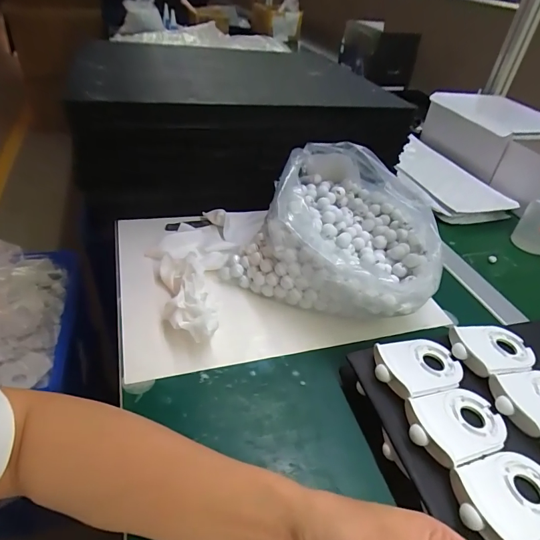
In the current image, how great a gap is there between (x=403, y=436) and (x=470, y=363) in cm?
11.1

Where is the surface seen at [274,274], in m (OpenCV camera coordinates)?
(0.005, 0.005, 0.451)

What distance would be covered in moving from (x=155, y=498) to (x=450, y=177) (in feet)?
2.45

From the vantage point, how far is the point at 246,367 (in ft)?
1.29

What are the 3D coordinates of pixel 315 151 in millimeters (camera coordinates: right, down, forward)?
(63, -165, 547)

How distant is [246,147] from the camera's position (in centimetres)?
53.7

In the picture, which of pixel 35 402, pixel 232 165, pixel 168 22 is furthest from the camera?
pixel 168 22

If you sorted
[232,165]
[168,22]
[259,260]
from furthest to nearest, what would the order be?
1. [168,22]
2. [232,165]
3. [259,260]

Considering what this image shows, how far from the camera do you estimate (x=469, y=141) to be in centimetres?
87.9

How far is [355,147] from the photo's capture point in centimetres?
50.6

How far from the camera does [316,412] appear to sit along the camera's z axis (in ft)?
1.19

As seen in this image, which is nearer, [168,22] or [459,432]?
[459,432]

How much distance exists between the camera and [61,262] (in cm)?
92.4

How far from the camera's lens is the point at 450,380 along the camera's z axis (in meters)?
0.36

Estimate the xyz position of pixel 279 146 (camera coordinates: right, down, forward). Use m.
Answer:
(0.013, -0.172, 0.546)

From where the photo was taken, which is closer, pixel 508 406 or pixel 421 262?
pixel 508 406

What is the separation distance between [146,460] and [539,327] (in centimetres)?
43.8

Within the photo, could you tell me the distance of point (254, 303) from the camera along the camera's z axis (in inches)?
18.20

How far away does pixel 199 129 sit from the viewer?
1.649ft

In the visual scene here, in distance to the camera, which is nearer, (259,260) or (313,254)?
(313,254)

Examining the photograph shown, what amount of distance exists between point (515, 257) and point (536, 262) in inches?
1.21

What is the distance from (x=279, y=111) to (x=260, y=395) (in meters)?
0.36

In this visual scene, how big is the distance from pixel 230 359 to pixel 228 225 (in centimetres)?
23.7
